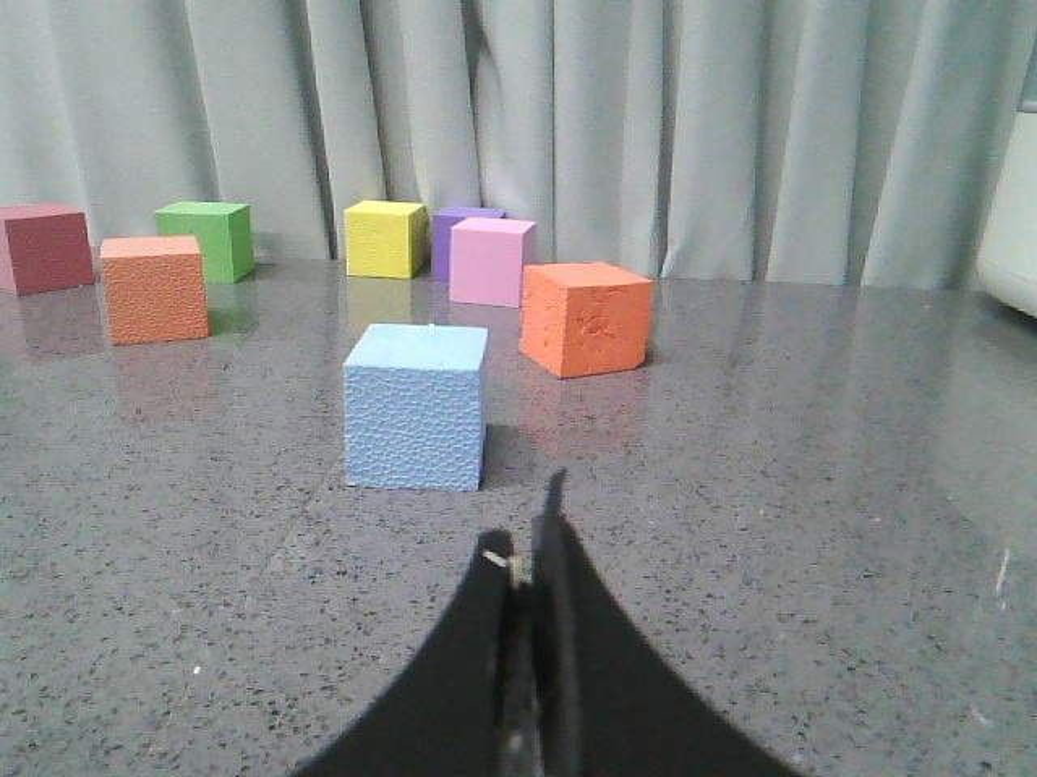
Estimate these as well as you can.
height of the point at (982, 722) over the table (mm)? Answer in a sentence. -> The point at (982, 722) is 0 mm above the table.
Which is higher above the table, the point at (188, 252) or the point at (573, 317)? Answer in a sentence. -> Of the point at (188, 252) and the point at (573, 317), the point at (188, 252) is higher.
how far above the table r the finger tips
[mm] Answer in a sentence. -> The fingertips are 106 mm off the table.
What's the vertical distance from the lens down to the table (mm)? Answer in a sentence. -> The camera is 176 mm above the table.
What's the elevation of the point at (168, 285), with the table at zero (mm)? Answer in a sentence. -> Relative to the table, the height of the point at (168, 285) is 40 mm.
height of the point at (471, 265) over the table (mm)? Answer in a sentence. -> Measured up from the table, the point at (471, 265) is at 33 mm.
